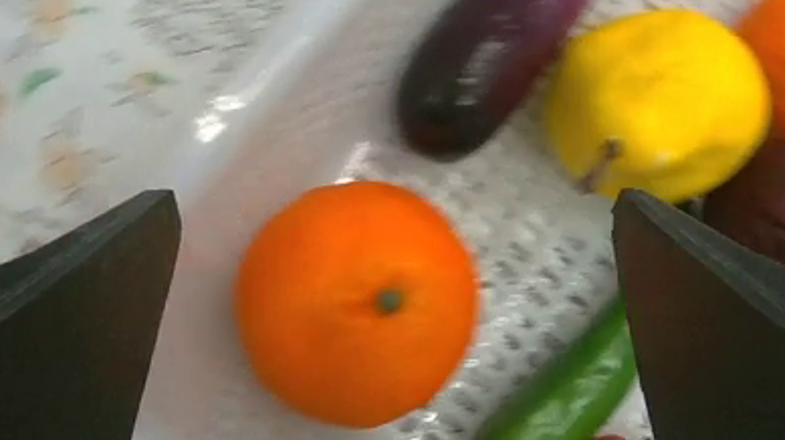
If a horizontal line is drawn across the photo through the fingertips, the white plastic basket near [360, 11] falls above it.
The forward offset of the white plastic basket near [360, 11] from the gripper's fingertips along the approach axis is 3 inches.
